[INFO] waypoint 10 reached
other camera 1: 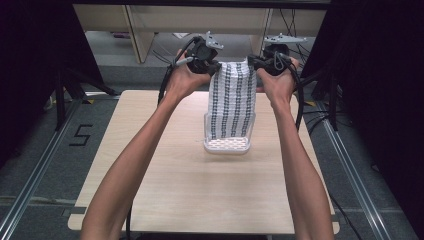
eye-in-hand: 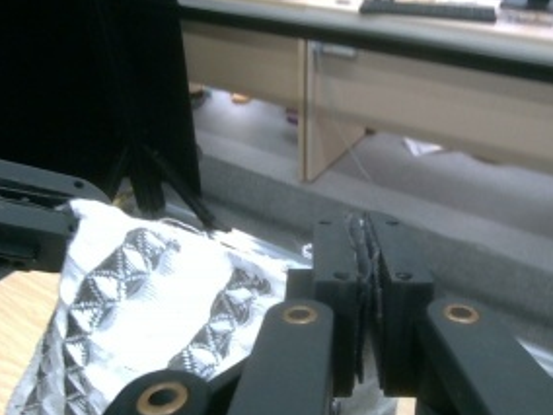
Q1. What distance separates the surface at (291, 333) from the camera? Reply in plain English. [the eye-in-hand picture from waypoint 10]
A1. It's roughly 0.06 m from the lens.

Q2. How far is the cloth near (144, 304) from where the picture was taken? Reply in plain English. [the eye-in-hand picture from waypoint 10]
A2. 0.10 m, roughly.

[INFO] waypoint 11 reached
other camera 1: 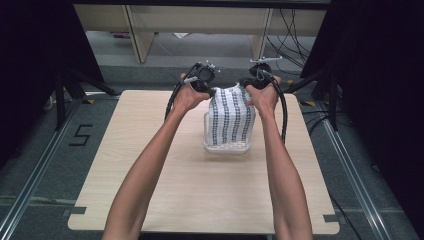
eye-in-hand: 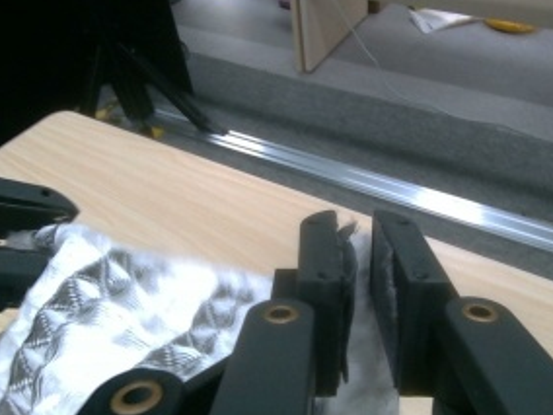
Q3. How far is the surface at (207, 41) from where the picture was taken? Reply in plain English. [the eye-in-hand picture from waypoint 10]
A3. Somewhere near 1.80 m.

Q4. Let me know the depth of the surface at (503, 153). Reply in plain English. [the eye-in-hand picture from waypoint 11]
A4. Looks like 1.29 m.

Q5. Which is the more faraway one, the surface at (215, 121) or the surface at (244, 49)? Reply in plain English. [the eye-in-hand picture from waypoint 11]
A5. The surface at (244, 49), by depth.

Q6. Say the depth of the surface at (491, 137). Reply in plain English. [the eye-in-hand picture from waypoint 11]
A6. Looks like 1.34 m.

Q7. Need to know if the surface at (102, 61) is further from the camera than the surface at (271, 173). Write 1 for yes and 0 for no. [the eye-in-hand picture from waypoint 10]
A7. 0

